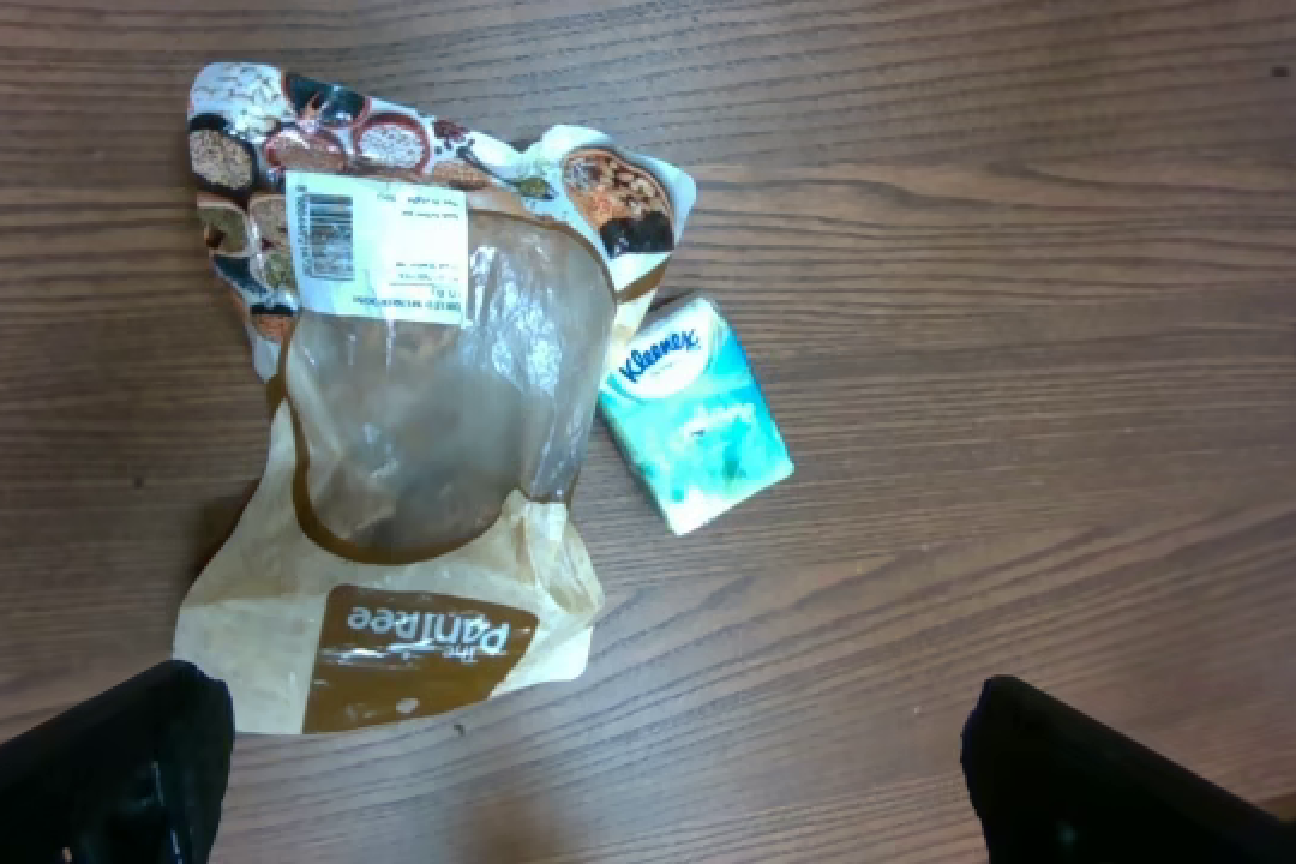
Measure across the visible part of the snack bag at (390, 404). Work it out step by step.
Actual span ≈ 20.8 cm
Edge pixels: (327, 730), (447, 120)
Span in pixels = √((447 − 327)² + (730 − 120)²) = 622 px
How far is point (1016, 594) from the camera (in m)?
0.369
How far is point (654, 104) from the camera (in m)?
0.275
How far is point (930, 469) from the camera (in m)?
0.339
